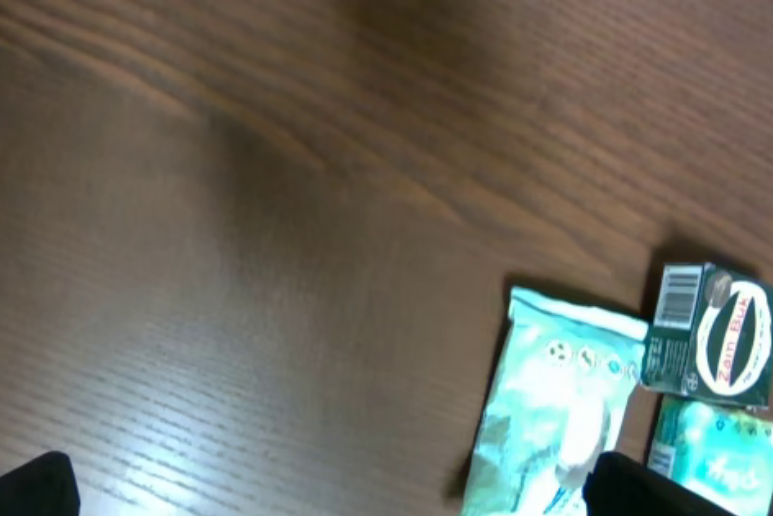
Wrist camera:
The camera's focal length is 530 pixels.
Query: remaining TCP advance to the barcode at (680, 280)?
Result: 0.165 meters.
Query: Is the barcode at (680, 280) to the gripper's left or to its right?
Result: Right.
Query: What's the distance to the white-green package at (572, 357) from the camera position?
Result: 0.247 meters.
